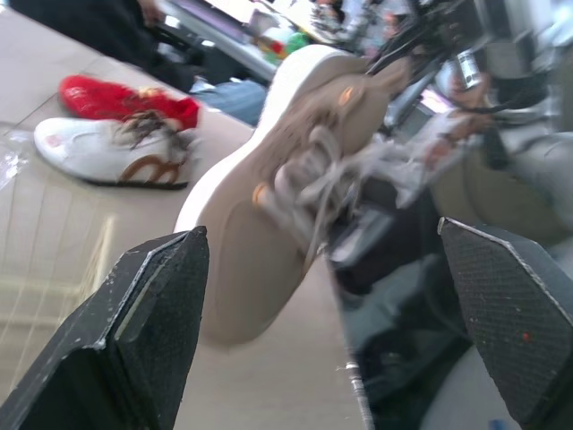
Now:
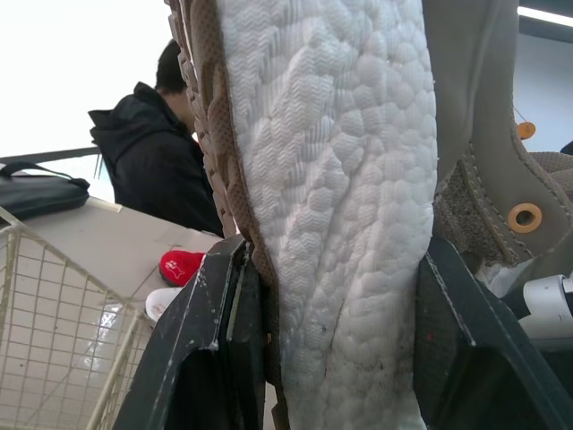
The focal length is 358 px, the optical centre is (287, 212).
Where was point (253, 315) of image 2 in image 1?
on the gripper
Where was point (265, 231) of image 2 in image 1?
moved
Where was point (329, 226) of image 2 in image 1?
moved
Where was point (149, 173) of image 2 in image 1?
out of view
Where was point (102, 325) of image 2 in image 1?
out of view
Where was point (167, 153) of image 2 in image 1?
out of view
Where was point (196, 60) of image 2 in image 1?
moved
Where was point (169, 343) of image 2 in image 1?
on the gripper
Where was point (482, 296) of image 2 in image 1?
on the gripper
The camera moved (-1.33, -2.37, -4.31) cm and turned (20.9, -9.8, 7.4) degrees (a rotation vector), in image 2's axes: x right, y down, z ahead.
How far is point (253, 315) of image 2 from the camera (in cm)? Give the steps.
Same point in image 1: it moves with the camera, so can't triangulate
Estimated depth ~ 6.2 cm
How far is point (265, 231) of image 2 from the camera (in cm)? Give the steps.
Same point in image 1: it moved, so can't triangulate
Estimated depth ~ 6.8 cm
